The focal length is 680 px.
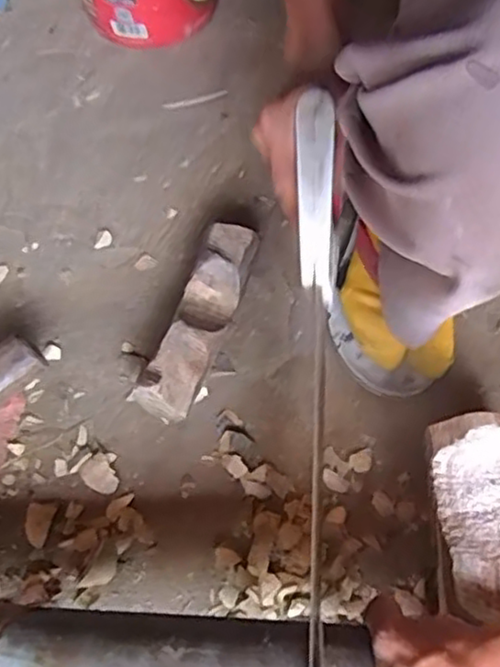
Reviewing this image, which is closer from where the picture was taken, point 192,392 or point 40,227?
point 192,392

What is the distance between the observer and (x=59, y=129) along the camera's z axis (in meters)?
0.668

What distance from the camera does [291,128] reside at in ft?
1.437

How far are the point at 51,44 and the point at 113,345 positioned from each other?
0.343m

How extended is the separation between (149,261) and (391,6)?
0.399 metres

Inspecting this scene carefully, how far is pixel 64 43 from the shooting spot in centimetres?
70.3

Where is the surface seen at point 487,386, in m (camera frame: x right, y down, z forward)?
(0.193, 0.043, 0.546)

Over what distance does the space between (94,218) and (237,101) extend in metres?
0.182

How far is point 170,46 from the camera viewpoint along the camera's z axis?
0.692 metres

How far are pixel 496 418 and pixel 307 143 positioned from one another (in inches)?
8.91

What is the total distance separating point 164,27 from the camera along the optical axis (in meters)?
0.668

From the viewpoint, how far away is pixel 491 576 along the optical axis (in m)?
0.437

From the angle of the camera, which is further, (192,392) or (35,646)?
(192,392)

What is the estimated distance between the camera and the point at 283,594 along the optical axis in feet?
1.609

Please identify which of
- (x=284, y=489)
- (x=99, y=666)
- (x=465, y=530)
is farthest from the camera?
(x=284, y=489)

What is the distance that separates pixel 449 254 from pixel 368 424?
0.339 metres

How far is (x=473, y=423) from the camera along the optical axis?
0.464 m

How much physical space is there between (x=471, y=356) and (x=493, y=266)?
366mm

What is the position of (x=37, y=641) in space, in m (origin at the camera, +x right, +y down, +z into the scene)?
(-0.123, 0.179, 0.411)

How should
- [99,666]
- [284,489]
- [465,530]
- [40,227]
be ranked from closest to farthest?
[99,666], [465,530], [284,489], [40,227]

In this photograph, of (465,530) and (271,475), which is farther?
(271,475)

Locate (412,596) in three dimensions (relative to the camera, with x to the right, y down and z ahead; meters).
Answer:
(0.116, 0.186, 0.485)

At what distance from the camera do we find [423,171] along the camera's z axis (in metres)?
0.197
